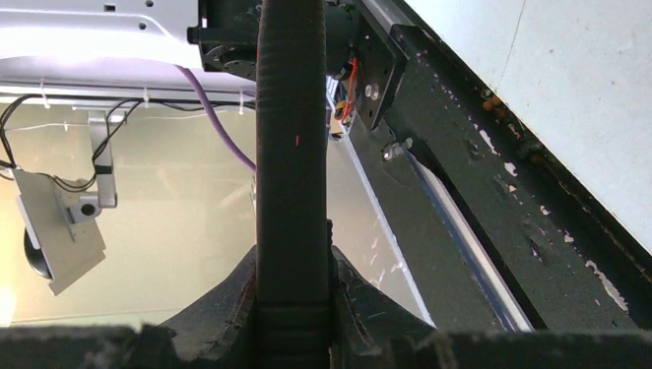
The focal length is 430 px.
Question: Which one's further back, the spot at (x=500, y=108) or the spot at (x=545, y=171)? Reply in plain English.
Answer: The more distant is the spot at (x=500, y=108).

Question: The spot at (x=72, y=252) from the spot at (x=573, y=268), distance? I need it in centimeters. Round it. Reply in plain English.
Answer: ~76cm

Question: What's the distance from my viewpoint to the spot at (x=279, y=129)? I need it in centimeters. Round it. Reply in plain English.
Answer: About 10cm.

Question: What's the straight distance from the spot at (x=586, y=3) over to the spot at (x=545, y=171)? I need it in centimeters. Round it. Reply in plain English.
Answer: Roughly 8cm in a straight line.

